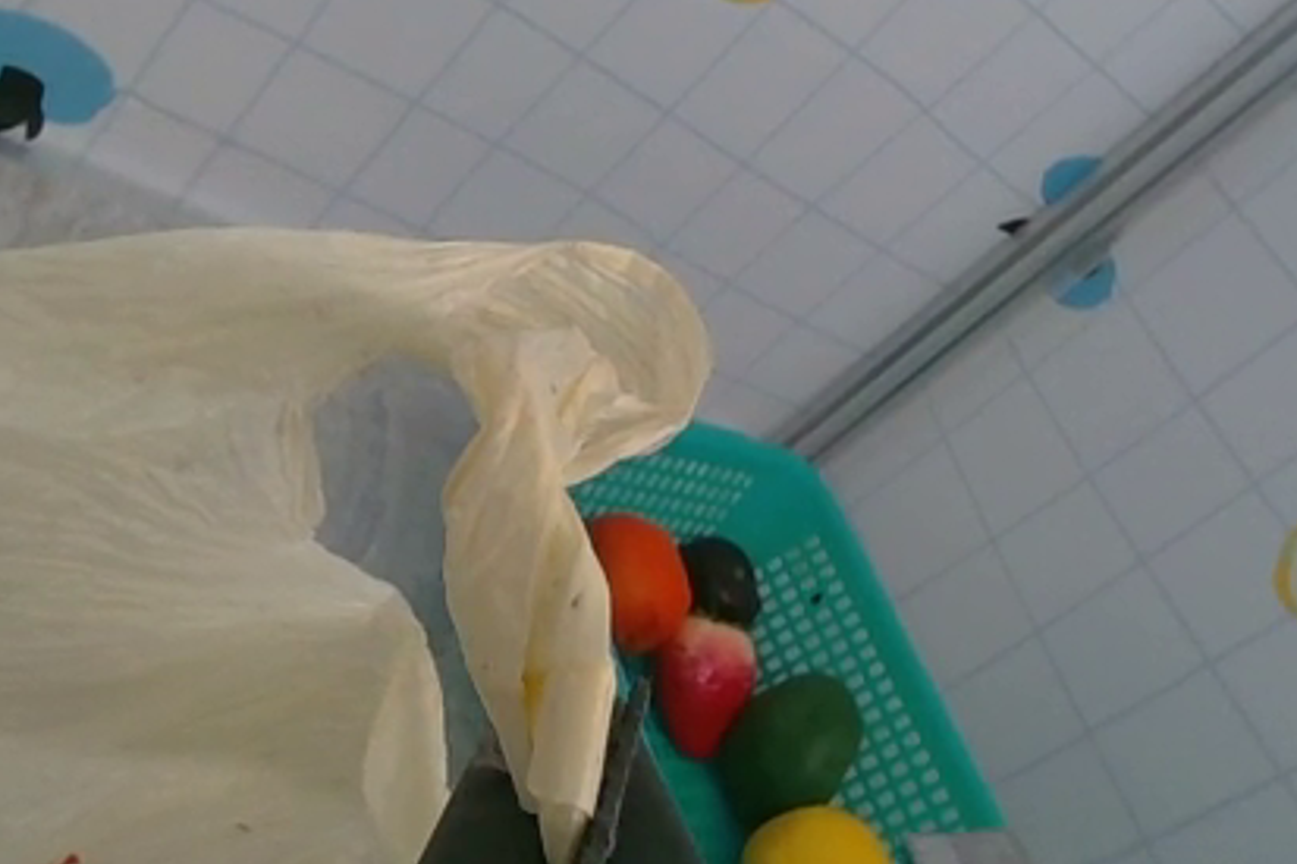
Query: Is the red fruit @ <708, 667> small enough across to fit between gripper fingers set to 4 cm?
Result: no
Query: the spot where the basket @ <742, 488> is: what camera-relative move (left/right, up/down, forward/back) gets the red fruit @ <708, 667> there?
Result: 3 cm right, then 9 cm up, then 8 cm forward
